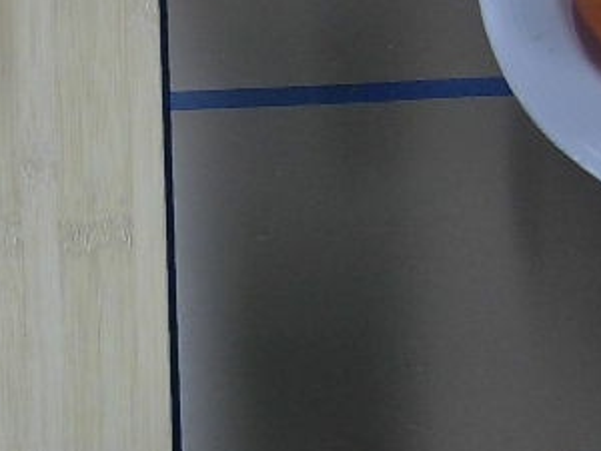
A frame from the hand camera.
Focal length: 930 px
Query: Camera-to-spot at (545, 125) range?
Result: Looks like 41.8cm.
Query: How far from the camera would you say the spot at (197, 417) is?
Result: Roughly 49.9cm from the viewpoint.
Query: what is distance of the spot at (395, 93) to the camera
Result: I'd say 48.6cm.
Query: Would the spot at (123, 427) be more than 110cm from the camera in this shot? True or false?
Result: False
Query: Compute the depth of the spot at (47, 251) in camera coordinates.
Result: Depth: 46.5cm.
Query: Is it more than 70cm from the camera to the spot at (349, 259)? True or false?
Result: False
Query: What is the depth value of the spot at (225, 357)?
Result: Somewhere near 49.7cm.
